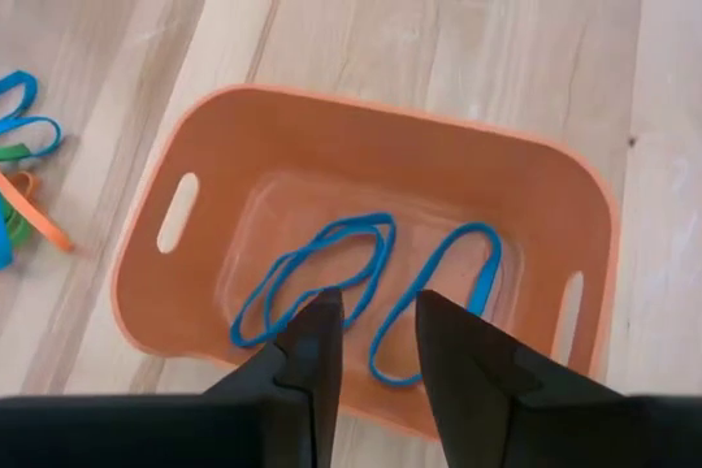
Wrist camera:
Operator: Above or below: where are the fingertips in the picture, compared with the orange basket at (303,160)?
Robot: below
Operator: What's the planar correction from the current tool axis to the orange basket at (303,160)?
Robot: left: 2.8 cm / up: 2.1 cm
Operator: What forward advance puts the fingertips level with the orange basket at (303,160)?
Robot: 9.7 cm
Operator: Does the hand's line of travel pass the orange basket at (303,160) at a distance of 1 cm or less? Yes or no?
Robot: no
